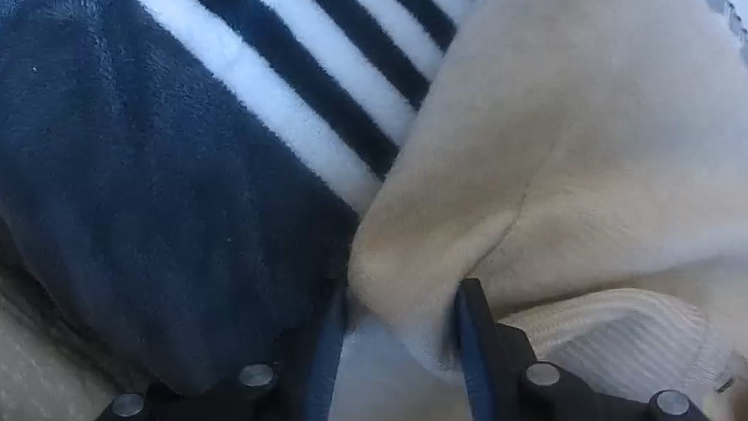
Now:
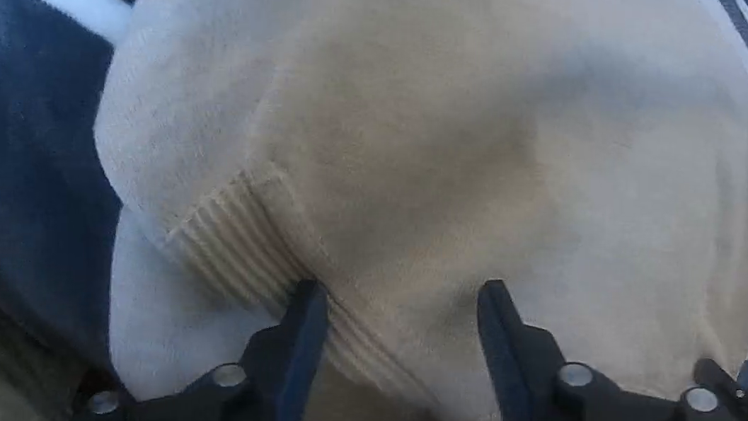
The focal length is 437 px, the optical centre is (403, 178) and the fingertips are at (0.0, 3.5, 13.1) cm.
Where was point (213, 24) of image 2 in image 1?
[441, 207]
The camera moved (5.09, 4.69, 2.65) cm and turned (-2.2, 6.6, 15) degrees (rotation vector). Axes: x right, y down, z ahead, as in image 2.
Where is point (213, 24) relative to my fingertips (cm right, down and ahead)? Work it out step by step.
Same point in image 1: (441, 207)
Lens distortion: too large to triangulate
Depth ≈ 11.3 cm
Right of the camera ≈ -5.5 cm
Down from the camera ≈ -4.5 cm
From the fingertips = (right, down, depth) - fingertips = (-5.5, -4.5, 11.3) - (0.0, 3.5, 13.1) = (-5.5, -8.0, -1.8) cm
Would the fingertips close on that exact spot? no
